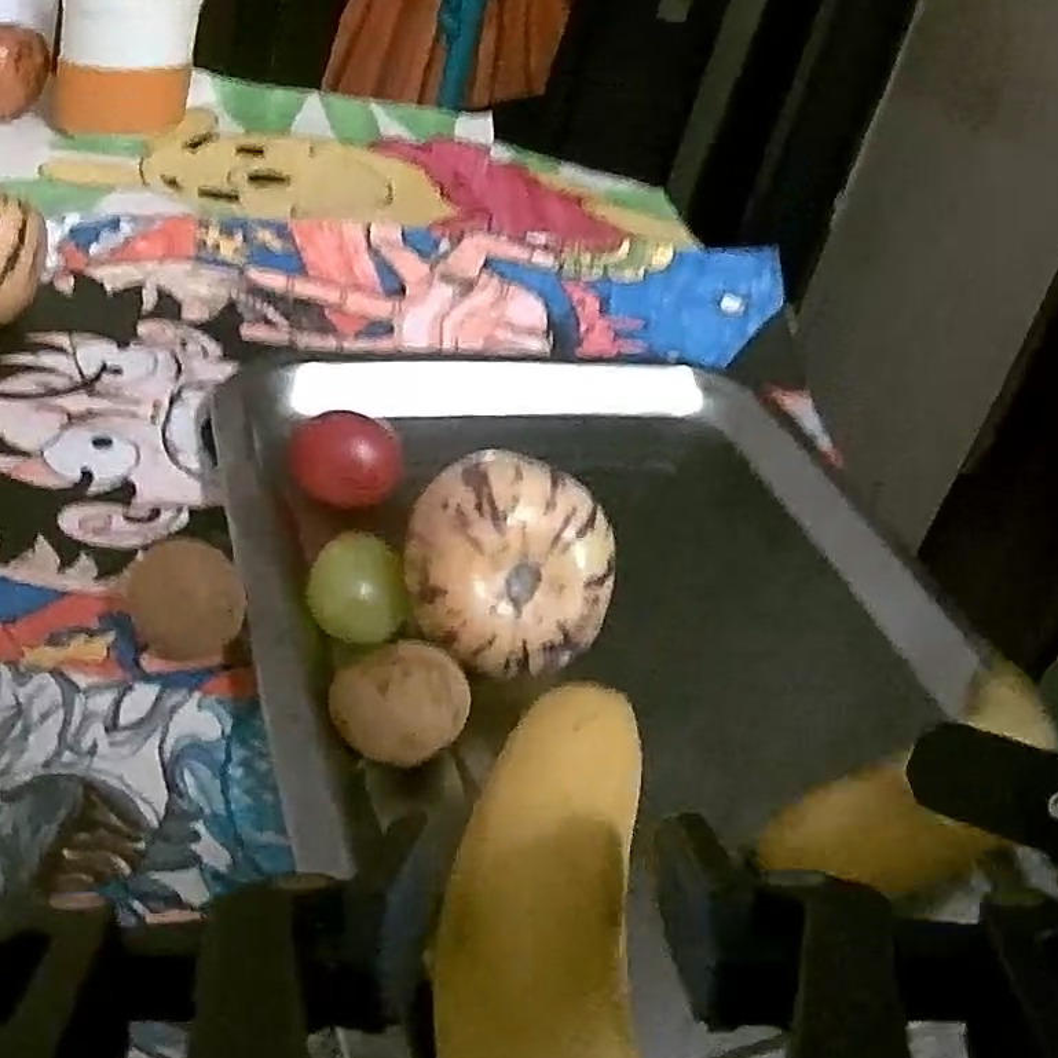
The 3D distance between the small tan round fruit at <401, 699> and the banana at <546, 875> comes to 2 inches.
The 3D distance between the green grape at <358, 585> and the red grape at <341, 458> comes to 2 inches.
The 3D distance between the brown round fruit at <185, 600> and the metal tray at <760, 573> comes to 7 inches.
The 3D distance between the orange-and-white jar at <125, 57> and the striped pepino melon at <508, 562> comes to 17 inches.
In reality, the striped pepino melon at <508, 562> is 2 inches wide.
